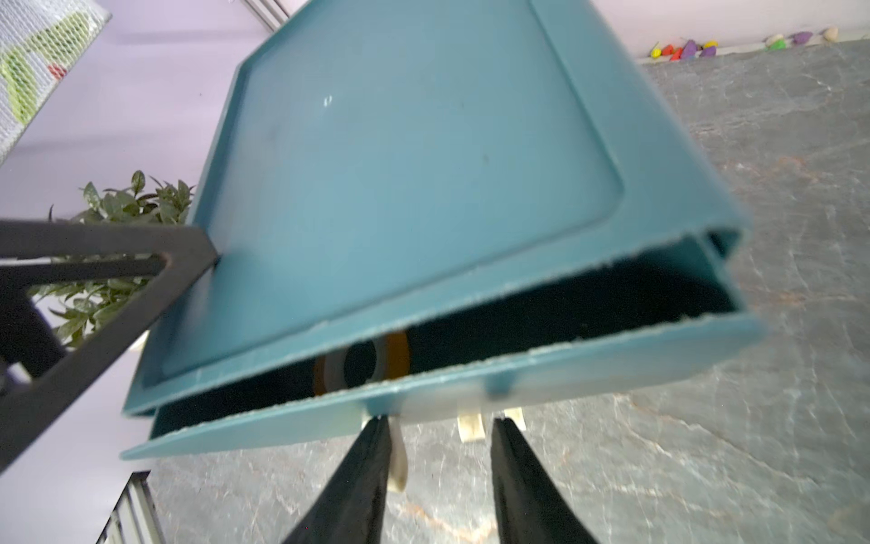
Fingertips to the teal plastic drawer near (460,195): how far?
About 2.8 in from the teal plastic drawer near (460,195).
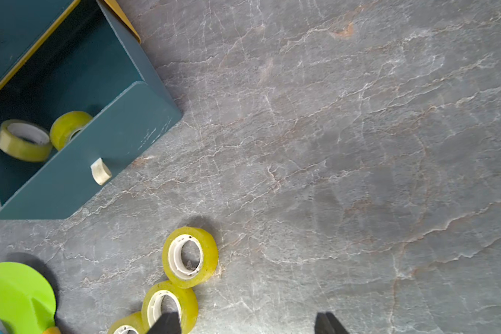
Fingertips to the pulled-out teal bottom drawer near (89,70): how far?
About 13.6 in from the pulled-out teal bottom drawer near (89,70).
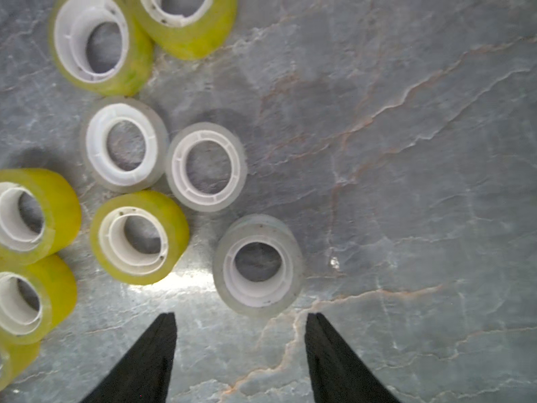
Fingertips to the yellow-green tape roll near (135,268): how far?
About 2.5 in from the yellow-green tape roll near (135,268).
